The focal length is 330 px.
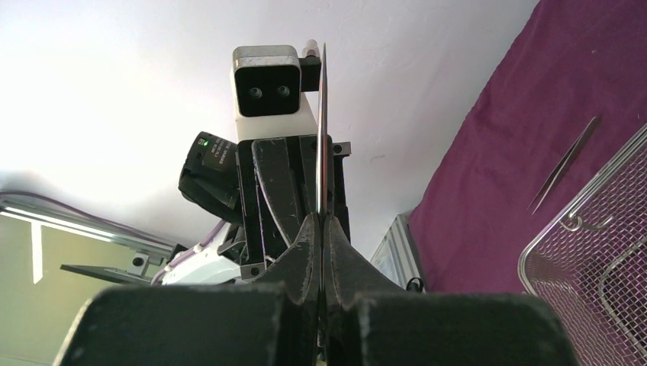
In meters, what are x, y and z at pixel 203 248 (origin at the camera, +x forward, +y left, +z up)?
(0.414, 0.155, -0.083)

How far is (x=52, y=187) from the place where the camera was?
79.7cm

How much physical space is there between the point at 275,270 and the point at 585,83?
1.599ft

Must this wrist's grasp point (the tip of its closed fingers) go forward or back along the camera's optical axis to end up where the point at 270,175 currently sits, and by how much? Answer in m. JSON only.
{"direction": "forward", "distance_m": 0.053}

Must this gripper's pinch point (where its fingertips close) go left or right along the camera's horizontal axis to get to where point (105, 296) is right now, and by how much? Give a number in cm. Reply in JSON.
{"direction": "left", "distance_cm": 2.1}

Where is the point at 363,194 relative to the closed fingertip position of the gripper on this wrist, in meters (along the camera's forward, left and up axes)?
(0.642, -0.091, -0.011)

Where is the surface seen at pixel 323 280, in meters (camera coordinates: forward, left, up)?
(0.079, 0.001, -0.023)

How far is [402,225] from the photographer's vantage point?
776mm

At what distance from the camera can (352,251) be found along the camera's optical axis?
0.099 metres

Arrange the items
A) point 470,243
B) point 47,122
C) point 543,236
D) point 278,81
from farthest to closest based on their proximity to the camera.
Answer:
point 47,122 → point 470,243 → point 543,236 → point 278,81

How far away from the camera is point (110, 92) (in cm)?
67.1

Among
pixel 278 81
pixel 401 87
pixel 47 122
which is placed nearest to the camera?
pixel 278 81

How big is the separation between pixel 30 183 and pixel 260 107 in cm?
88.3

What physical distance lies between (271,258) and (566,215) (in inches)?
10.67

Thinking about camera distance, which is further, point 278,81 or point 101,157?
point 101,157

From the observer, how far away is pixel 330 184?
0.670 feet

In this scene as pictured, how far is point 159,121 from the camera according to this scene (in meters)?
0.702

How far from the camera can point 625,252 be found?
0.304 metres

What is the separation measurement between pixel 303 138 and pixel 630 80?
15.04 inches

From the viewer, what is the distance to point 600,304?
1.020 ft

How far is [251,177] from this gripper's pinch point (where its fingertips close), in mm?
84

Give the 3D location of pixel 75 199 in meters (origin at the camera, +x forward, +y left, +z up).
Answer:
(0.814, 0.628, -0.040)

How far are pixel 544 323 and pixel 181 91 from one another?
0.738m

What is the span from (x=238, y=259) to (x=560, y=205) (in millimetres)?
377

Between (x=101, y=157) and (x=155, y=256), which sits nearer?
(x=101, y=157)

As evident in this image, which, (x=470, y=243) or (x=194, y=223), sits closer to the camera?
(x=470, y=243)

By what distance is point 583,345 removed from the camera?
0.313m
